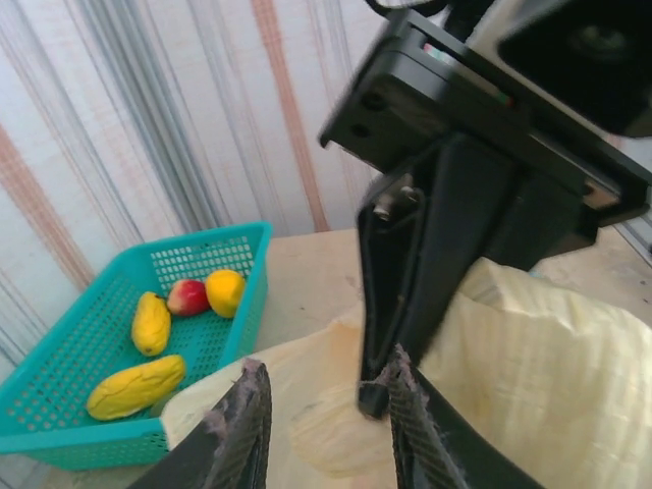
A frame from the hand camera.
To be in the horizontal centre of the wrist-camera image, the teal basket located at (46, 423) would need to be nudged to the right.
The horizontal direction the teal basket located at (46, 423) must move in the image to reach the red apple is right.
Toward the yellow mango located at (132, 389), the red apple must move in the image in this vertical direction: down.
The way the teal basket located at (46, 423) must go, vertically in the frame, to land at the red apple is up.
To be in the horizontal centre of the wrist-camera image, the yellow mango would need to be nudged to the right.
